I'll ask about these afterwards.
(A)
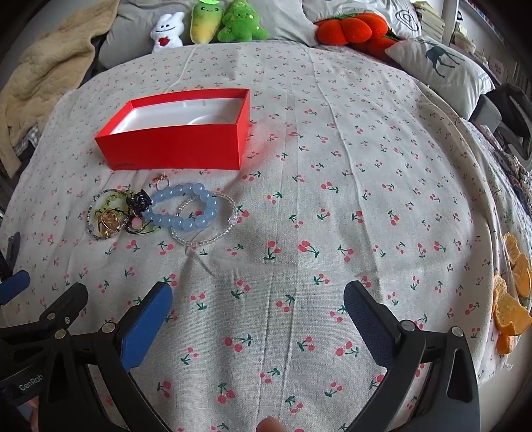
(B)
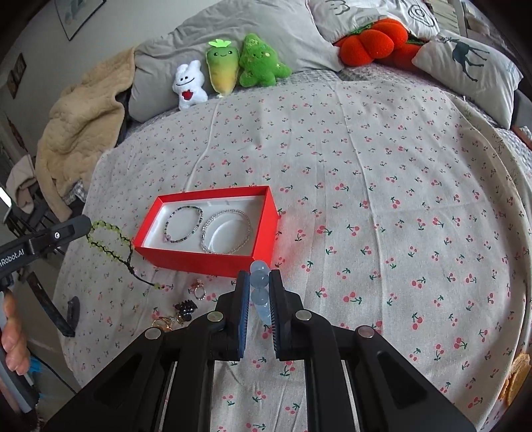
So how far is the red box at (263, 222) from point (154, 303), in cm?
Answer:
roughly 19.1 centimeters
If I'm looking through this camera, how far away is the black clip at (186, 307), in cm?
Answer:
21.3 centimeters from the camera.
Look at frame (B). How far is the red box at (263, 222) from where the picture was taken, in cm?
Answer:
Around 21.0 centimeters.
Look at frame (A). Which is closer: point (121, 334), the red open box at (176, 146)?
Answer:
Point (121, 334) is nearer.
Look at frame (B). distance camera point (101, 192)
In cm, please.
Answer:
56.8 centimeters from the camera.
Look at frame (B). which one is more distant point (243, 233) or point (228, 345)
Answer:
The farther one is point (243, 233).
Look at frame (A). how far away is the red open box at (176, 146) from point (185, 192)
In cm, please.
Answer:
Around 5.0 centimeters.
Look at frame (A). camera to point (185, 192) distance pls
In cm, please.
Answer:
Maybe 19.6 centimeters.
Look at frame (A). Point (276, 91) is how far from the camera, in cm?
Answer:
It's about 29.2 centimeters away.
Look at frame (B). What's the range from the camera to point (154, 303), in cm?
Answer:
Estimated at 24.3 centimeters.
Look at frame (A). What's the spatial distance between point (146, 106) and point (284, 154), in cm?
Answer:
Best guess: 21.2 centimeters.
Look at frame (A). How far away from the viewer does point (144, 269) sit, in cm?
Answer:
Depth: 14.8 centimeters.
